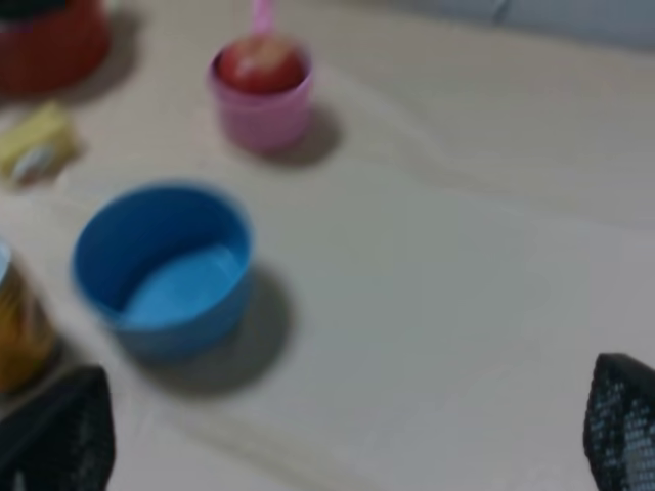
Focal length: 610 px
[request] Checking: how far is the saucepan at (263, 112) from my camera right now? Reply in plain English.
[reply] The distance from the camera to the saucepan at (263, 112) is 19 inches.
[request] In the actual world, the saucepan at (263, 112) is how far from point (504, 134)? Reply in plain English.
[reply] The real-world distance between the saucepan at (263, 112) and point (504, 134) is approximately 8 inches.
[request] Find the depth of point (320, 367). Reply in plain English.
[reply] From where the picture was taken, point (320, 367) is about 16 inches away.
